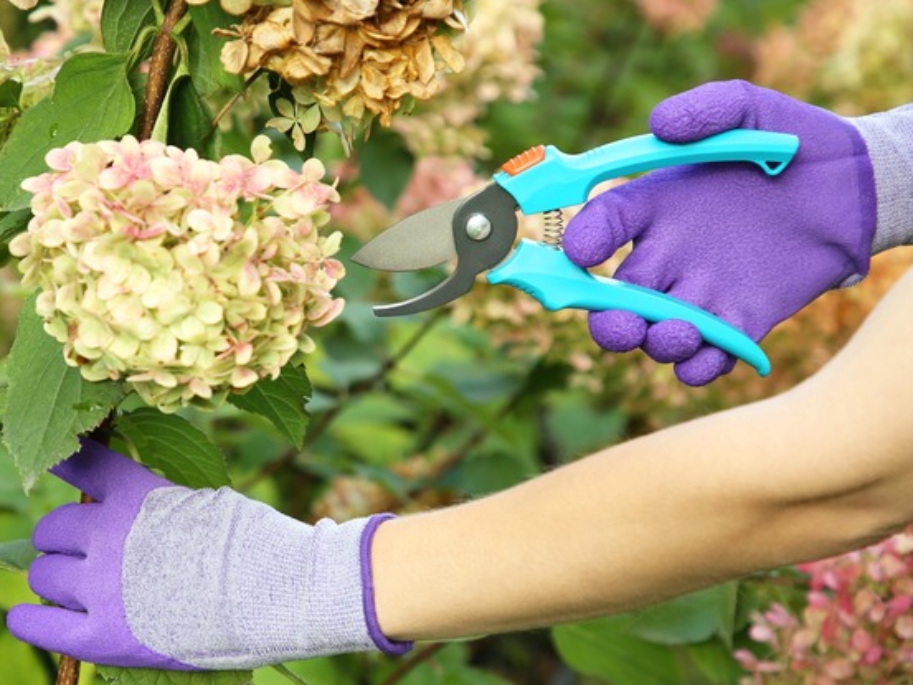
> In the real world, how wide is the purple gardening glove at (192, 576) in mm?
85 mm
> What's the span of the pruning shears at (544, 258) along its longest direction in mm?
219 mm
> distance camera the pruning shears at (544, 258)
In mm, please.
1024 mm
